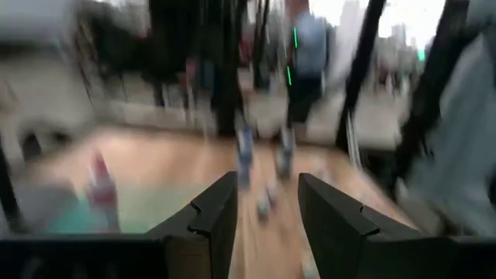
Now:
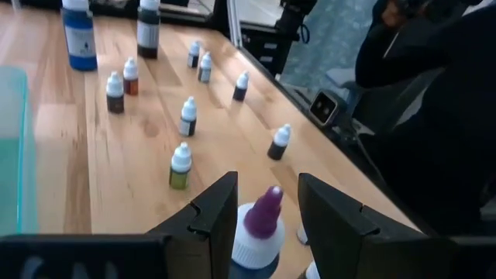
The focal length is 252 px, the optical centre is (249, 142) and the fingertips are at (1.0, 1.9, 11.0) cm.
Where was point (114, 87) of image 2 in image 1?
[262, 202]
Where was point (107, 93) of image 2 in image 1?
[257, 207]
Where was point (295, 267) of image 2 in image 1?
out of view
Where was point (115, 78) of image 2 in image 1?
[262, 195]
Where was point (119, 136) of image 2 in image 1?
[263, 242]
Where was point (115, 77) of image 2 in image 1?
[263, 195]
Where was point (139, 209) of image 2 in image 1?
out of view
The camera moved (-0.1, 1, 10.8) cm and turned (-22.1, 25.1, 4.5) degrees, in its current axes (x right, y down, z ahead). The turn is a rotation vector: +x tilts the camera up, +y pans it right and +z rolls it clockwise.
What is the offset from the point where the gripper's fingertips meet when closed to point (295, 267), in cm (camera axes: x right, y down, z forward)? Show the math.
In image 1: out of view, so can't triangulate
Depth ≈ 20.8 cm
Right of the camera ≈ 3.8 cm
Down from the camera ≈ 10.5 cm
From the fingertips = (right, down, depth) − fingertips = (3.8, 10.5, 20.8) − (1.0, 1.9, 11.0) = (2.8, 8.6, 9.8) cm
Would the fingertips close on that exact spot? no
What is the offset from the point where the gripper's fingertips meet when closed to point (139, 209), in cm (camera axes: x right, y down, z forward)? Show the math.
In image 1: out of view, so can't triangulate
Depth ≈ 21.1 cm
Right of the camera = (x − centre x) × depth ÷ focal length = (139 − 249) × 21.1 ÷ 252 = -9.2 cm
Down from the camera = (y − centre y) × depth ÷ focal length = (209 − 142) × 21.1 ÷ 252 = 5.6 cm
From the fingertips = (right, down, depth) − fingertips = (-9.2, 5.6, 21.1) − (1.0, 1.9, 11.0) = (-10.2, 3.7, 10.1) cm
Would the fingertips close on that exact spot? no
